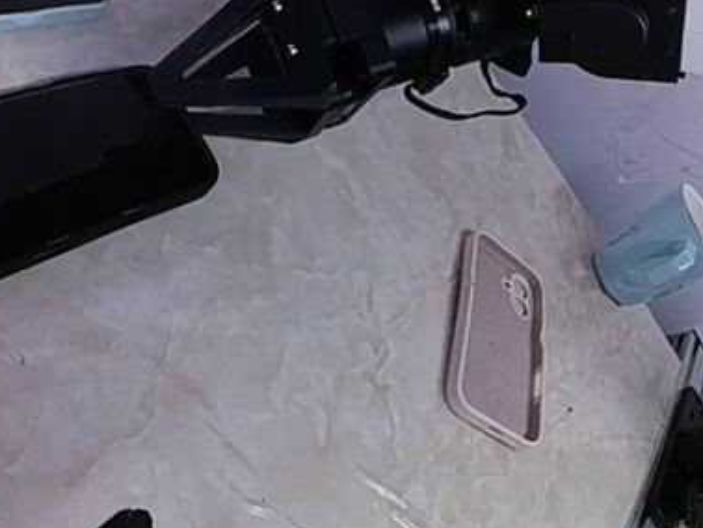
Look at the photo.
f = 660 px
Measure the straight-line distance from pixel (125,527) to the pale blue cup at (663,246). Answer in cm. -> 52.7 cm
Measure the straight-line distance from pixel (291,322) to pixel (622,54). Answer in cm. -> 20.9 cm
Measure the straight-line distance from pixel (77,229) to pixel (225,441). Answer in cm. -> 10.8 cm
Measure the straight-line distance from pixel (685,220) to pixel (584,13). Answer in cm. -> 28.9 cm
